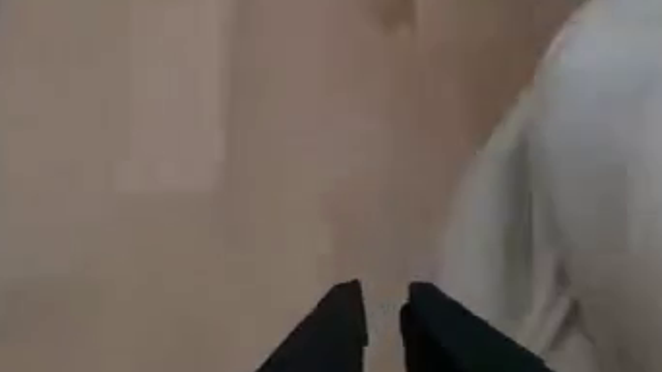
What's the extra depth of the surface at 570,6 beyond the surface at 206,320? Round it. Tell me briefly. Around 6 cm, I think.
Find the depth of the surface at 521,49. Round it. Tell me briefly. 29 cm from the camera.
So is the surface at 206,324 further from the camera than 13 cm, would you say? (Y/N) Y
